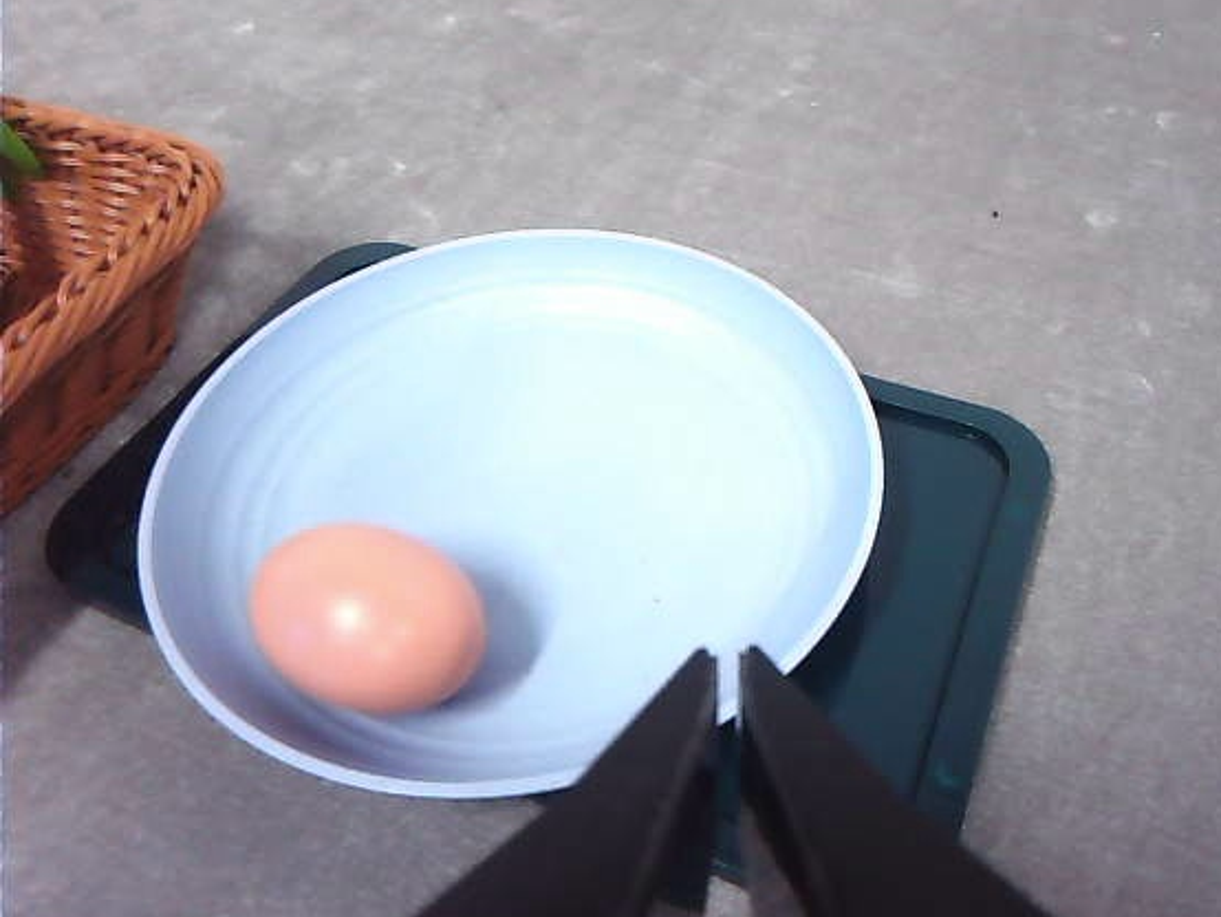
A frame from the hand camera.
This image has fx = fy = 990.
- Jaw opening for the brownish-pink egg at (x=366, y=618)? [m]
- About 0.053 meters.
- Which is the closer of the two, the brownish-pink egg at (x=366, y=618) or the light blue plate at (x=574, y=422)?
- The brownish-pink egg.
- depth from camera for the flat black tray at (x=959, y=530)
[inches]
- About 11.5 inches.
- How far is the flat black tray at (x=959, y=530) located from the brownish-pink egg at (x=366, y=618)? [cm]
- About 16.4 centimeters.
